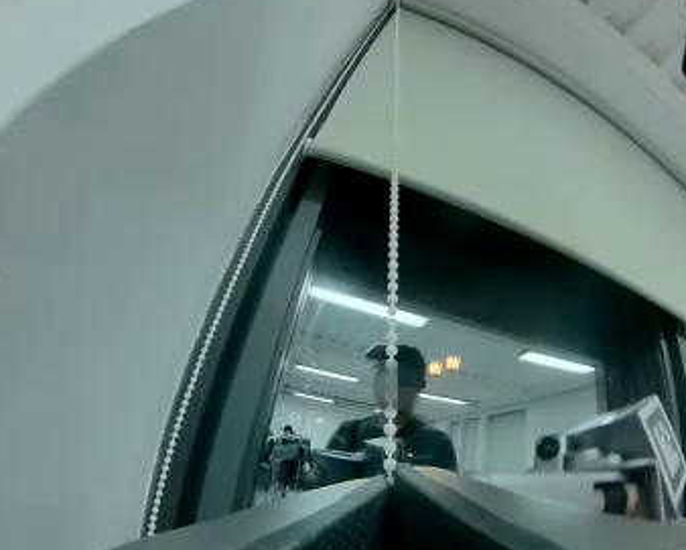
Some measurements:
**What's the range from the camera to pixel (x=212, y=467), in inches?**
9 inches

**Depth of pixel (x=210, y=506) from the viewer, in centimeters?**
22 centimeters

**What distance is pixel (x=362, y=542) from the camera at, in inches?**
3 inches

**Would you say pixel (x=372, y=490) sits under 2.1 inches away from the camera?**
no

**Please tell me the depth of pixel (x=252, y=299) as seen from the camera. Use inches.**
13 inches

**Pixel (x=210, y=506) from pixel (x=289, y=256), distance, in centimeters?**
28 centimeters

